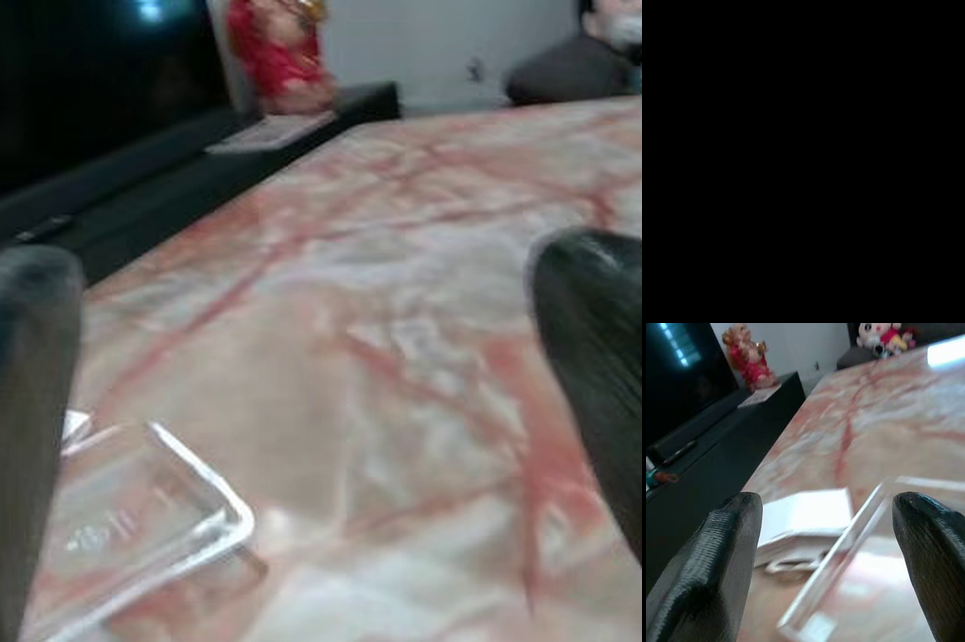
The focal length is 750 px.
Please report the distance between the lens and the tray at <129, 525>. [cm]
Approx. 31.1 cm
What is the depth value of the surface at <132, 517>? [cm]
Approx. 31.5 cm
Which sits in front relative to the camera, the surface at <461, 182> or the surface at <180, 292>?
The surface at <180, 292>
What's the distance from my viewpoint to the surface at <39, 300>? [cm]
Approx. 7.8 cm
Estimate depth: the surface at <598, 136>. [cm]
Approx. 67.6 cm
